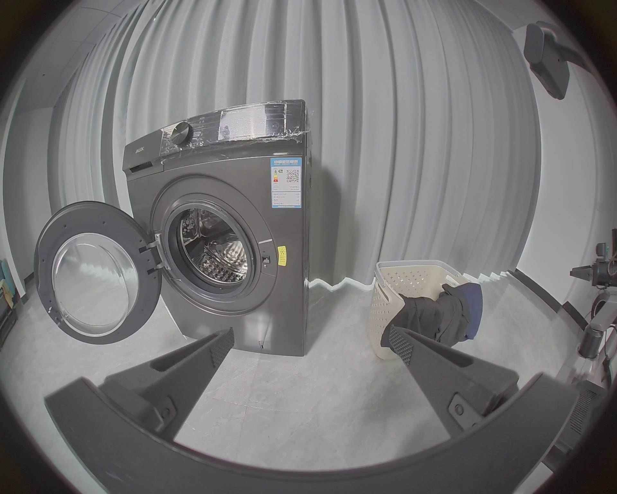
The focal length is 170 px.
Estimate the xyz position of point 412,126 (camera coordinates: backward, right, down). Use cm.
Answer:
(-69.5, 56.8, -65.8)

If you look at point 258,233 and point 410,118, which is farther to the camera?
point 410,118

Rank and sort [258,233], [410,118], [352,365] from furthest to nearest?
[410,118] → [352,365] → [258,233]

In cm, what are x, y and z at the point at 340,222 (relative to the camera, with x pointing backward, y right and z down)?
(-90.1, 17.6, -13.4)

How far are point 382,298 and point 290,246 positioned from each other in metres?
0.403

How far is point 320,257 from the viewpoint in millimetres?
1067

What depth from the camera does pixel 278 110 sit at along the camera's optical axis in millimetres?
288

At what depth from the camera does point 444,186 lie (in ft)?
2.689

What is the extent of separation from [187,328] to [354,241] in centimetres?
102.6

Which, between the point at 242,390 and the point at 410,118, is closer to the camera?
the point at 242,390

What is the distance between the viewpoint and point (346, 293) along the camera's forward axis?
1.032 m

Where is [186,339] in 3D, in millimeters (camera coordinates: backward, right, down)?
(-636, -592, 451)

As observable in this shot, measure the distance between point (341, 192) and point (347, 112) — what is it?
0.414m

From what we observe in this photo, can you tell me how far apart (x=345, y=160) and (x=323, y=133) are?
0.202 meters

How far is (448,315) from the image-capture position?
427 millimetres

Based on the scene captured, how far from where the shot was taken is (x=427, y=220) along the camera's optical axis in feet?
2.990

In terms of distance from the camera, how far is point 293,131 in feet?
0.977

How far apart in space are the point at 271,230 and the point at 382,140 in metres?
0.783

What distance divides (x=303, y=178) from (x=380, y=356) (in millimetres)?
735

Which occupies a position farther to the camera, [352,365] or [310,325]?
[310,325]

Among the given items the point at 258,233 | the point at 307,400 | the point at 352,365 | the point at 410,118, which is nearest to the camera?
the point at 258,233

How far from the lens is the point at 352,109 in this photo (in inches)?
26.75

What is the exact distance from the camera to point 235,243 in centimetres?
75.6
